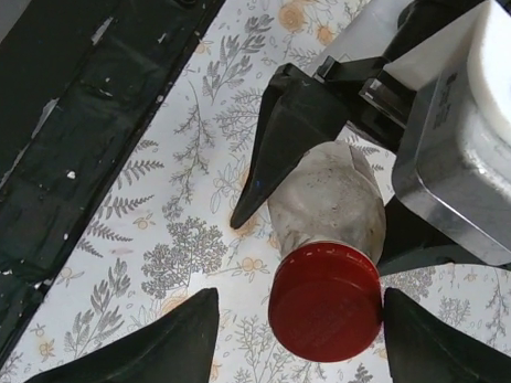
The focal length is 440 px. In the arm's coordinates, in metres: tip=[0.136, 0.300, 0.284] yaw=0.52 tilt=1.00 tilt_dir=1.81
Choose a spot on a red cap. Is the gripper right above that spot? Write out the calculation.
Red cap: pixel (327, 293)
Spot straight below the gripper: (299, 298)
Gap right in the picture ≈ 0.006 m
Gap up in the picture ≈ 0.002 m
Picture right, in the arm's axes = (cos(yaw), sin(yaw)) = (cos(0.52), sin(0.52)) = (0.868, 0.497)
Picture up, in the arm's axes = (-sin(yaw), cos(yaw)) = (-0.497, 0.868)
Move = gap right · picture right + gap up · picture up = 0.006 · (0.868, 0.497) + 0.002 · (-0.497, 0.868) = (0.004, 0.005) m
Target = tip + move = (0.136, 0.300) + (0.004, 0.005) = (0.140, 0.305) m
Length of the move = √(0.004² + 0.005²) = 0.006 m
Lined up (within 0.02 m)? 0.006 < 0.02, so yes
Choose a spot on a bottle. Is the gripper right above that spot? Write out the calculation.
Bottle: pixel (327, 210)
Spot straight below the gripper: (299, 298)
Gap right in the picture ≈ 0.023 m
Gap up in the picture ≈ 0.035 m
Picture right, in the arm's axes = (cos(yaw), sin(yaw)) = (cos(0.52), sin(0.52)) = (0.868, 0.497)
Picture up, in the arm's axes = (-sin(yaw), cos(yaw)) = (-0.497, 0.868)
Move = gap right · picture right + gap up · picture up = 0.023 · (0.868, 0.497) + 0.035 · (-0.497, 0.868) = (0.003, 0.042) m
Target = tip + move = (0.136, 0.300) + (0.003, 0.042) = (0.139, 0.342) m
Length of the move = √(0.003² + 0.042²) = 0.042 m
Lined up (within 0.02 m)? 0.042 ≥ 0.02, so no
